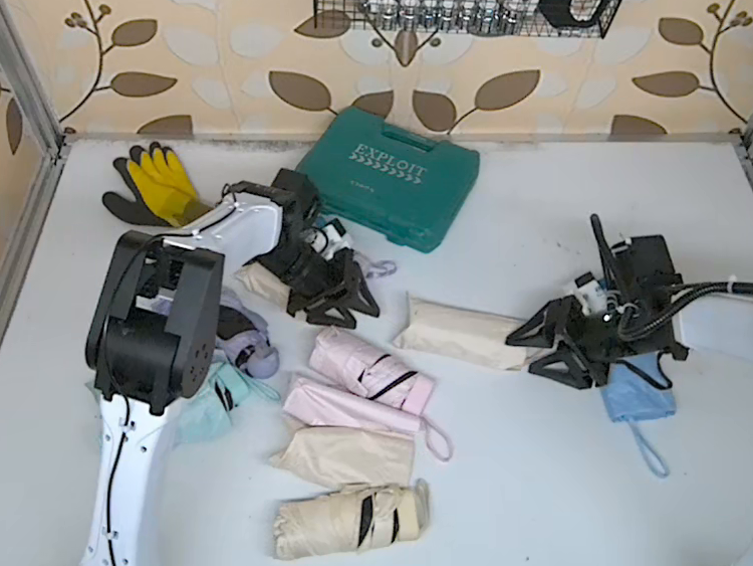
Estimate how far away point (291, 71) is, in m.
1.17
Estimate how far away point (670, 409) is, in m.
0.92
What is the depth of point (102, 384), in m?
0.62
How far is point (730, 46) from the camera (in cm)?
112.5
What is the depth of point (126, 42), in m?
1.12
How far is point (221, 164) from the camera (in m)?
1.20
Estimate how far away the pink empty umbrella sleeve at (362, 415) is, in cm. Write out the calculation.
True span ≈ 20.1 cm
Endpoints: (283, 396), (441, 434)
Span in the image = √((441 − 283)² + (434 − 396)²) = 163 px
Focal length ≈ 740 px
Depth = focal length × true span ÷ span in the image = 740 × 20.1 ÷ 163 = 91.3 cm
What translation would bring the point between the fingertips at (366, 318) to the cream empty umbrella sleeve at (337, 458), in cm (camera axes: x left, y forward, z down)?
3.6, -13.2, 14.7
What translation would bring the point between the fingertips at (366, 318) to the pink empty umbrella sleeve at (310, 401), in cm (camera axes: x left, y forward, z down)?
7.0, -9.6, 8.8
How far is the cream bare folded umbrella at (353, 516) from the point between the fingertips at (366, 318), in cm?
27.1
